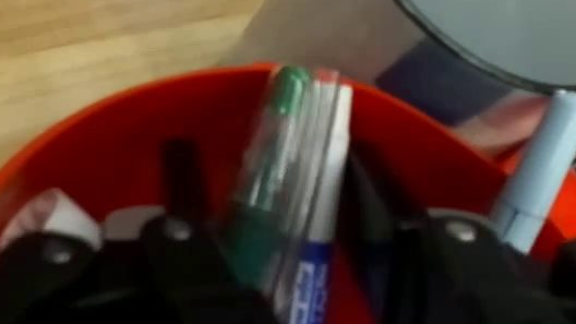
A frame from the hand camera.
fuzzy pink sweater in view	N.
distance camera to the spot at (393,191)	15.0 cm.
green marker position in the image	(272,162)
light blue marker in view	Y.
the white-and-blue marker at (318,227) farther than the spot at (172,260) by	3.8 cm.
shallower of the spot at (529,38) and the spot at (223,19)	The spot at (529,38).
